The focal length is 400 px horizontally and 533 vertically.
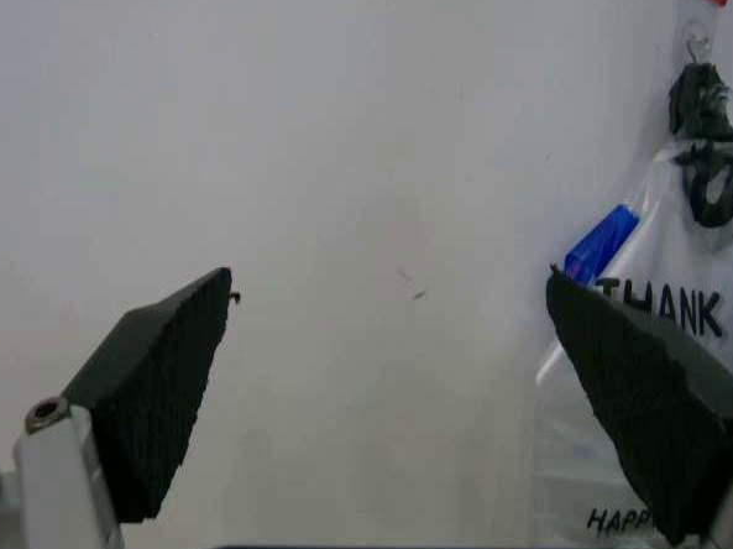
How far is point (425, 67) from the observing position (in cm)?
34.2

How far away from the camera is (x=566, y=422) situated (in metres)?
0.355

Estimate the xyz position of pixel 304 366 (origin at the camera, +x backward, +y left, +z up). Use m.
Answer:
(-0.351, 0.055, -0.061)

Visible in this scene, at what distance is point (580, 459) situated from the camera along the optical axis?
0.353 m

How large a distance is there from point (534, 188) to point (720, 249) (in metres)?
0.163

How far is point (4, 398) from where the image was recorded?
0.320 meters

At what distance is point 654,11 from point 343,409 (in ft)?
1.269

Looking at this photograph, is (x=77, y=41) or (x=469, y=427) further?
(x=469, y=427)

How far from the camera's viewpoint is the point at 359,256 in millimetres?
349

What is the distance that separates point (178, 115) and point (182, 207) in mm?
55

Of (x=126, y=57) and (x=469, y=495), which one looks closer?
(x=126, y=57)

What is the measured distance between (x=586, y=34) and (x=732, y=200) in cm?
16.4

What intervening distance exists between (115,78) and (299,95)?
0.475 ft

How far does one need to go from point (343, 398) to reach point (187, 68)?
244 mm

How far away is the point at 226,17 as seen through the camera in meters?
0.316

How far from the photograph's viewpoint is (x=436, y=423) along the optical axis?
1.216 ft

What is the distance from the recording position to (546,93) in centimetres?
35.9

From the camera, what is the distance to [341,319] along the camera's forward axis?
35.2cm

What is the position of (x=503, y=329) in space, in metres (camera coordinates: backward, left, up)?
(-0.371, -0.126, -0.038)

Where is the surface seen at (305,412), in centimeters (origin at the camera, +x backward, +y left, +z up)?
(-35.4, 5.4, -9.2)
